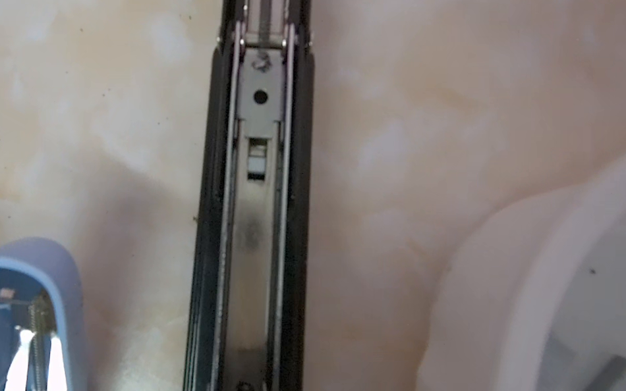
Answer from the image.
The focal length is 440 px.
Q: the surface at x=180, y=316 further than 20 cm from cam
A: No
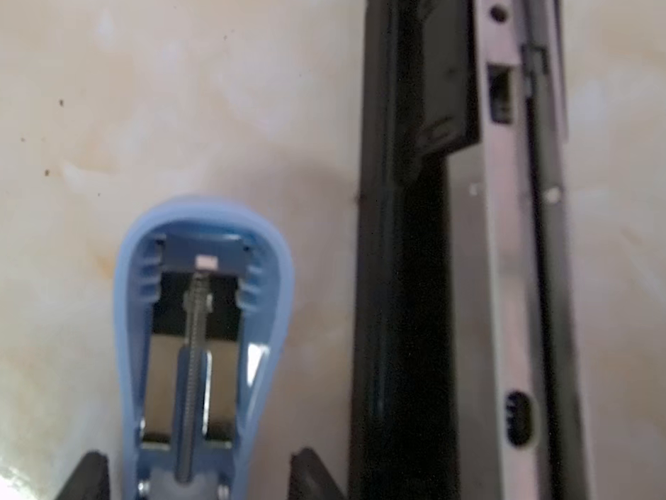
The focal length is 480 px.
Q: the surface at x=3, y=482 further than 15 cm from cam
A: No
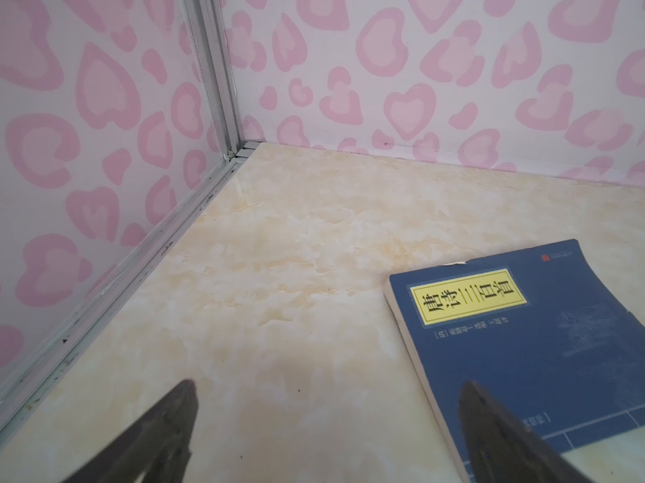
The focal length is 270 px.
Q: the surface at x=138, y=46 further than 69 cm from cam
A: No
